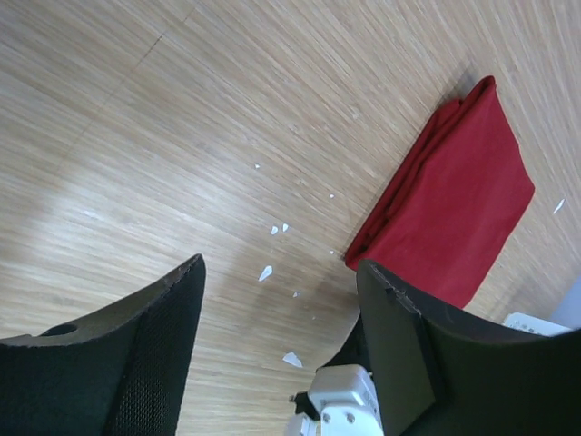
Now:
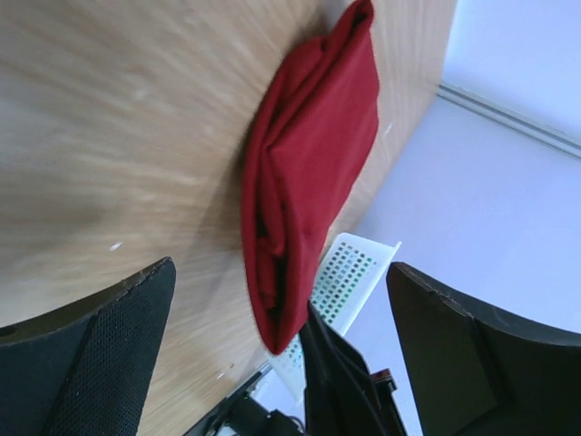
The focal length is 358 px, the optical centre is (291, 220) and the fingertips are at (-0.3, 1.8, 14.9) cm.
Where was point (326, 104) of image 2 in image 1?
[461, 136]
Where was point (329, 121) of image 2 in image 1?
[466, 152]
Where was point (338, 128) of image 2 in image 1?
[476, 162]
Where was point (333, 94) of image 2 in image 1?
[466, 130]
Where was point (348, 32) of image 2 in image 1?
[477, 95]
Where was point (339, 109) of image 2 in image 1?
[475, 146]
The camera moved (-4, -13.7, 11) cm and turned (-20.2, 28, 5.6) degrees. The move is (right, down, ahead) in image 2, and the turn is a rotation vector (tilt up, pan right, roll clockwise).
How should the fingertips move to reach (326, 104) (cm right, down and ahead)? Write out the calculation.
In image 1: (461, 136)
Lens distortion: small
Corrected for the turn = (461, 136) rotated by (20.2, -28, -5.6) degrees = (268, -10)
Disparity in y = -10 - 104 = -114 px
Pixels from centre = -10 - 220 = -230 px
Depth = (focal length · move down - pixels from centre · move ahead) / disparity = (358 · (-13.7) - (-230) · 11) / (-114) = (-4904.6 - (-2530)) / (-114) = -2374.6 / (-114) = 20.8 cm
Right of the camera = (x - centre x) · depth / focal length = (326 - 291) · 20.8 / 358 = 2.0 cm
Down from the camera = (y - centre y) · depth / focal length = (104 - 220) · 20.8 / 358 = -6.7 cm
Offset = (right, down, depth) - fingertips = (2.0, -6.7, 20.8) - (-0.3, 1.8, 14.9) = (2.3, -8.5, 5.9) cm
Between the fingers? no
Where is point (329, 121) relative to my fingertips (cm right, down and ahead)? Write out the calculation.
In image 1: (466, 152)
Lens distortion: small
Corrected for the turn = (466, 152) rotated by (20.2, -28, -5.6) degrees = (274, 10)
Disparity in y = 10 - 121 = -111 px
Pixels from centre = 10 - 220 = -210 px
Depth = (focal length · move down - pixels from centre · move ahead) / disparity = (358 · (-13.7) - (-210) · 11) / (-111) = (-4904.6 - (-2310)) / (-111) = -2594.6 / (-111) = 23.4 cm
Right of the camera = (x - centre x) · depth / focal length = (329 - 291) · 23.4 / 358 = 2.5 cm
Down from the camera = (y - centre y) · depth / focal length = (121 - 220) · 23.4 / 358 = -6.5 cm
Offset = (right, down, depth) - fingertips = (2.5, -6.5, 23.4) - (-0.3, 1.8, 14.9) = (2.8, -8.3, 8.5) cm
Between the fingers? no
